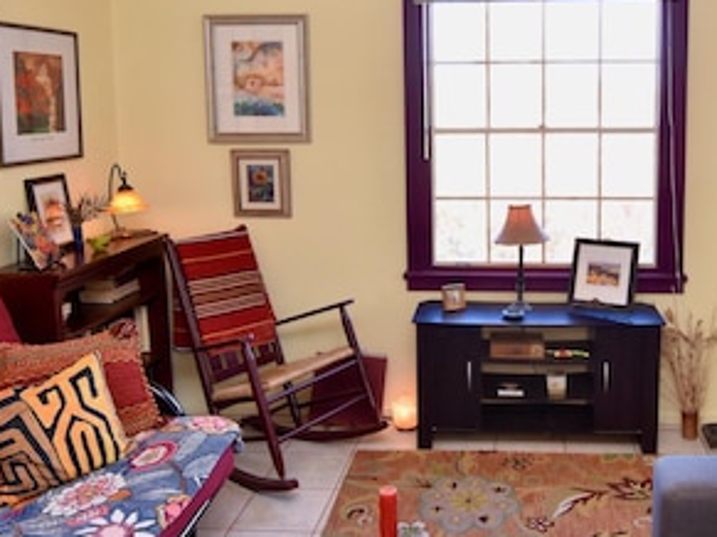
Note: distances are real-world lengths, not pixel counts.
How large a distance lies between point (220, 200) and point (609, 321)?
76.5 inches

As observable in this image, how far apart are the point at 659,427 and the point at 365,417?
1364mm

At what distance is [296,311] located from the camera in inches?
146

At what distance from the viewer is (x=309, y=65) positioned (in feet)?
11.2

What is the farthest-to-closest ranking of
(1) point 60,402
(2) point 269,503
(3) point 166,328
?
1. (3) point 166,328
2. (2) point 269,503
3. (1) point 60,402

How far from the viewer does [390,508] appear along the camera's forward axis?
4.88 feet

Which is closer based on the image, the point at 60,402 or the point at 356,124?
the point at 60,402

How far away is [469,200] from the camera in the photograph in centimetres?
347

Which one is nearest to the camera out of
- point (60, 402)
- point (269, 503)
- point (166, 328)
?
point (60, 402)

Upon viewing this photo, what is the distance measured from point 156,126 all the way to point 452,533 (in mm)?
2314

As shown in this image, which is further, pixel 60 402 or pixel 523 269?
pixel 523 269

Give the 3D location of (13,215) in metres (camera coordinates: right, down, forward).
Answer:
(-1.30, -0.23, 3.04)

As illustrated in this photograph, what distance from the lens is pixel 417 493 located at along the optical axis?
9.74 ft

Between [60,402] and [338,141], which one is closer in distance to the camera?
[60,402]

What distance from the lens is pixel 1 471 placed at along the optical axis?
2.41 metres

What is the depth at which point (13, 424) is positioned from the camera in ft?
7.83

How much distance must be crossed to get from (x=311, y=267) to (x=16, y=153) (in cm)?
133

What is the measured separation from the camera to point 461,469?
3130 millimetres

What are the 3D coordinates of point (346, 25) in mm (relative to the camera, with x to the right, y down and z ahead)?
(-50, -1150, 3347)

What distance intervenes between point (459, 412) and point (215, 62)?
1993 millimetres

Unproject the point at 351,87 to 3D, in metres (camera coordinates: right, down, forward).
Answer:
(-0.02, -0.87, 3.41)

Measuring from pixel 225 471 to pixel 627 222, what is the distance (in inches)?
80.6

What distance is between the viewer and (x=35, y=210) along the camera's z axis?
3.06 meters
